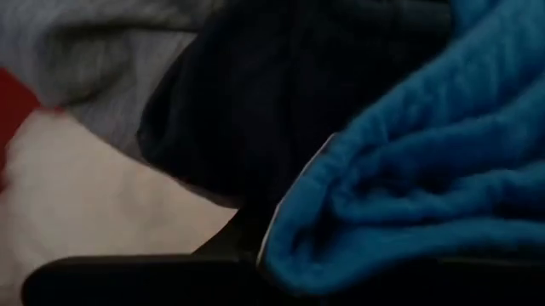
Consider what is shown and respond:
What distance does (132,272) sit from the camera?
0.035 meters

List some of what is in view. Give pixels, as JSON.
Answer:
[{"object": "navy garment", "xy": [281, 93]}]

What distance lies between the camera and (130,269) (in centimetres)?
3.5
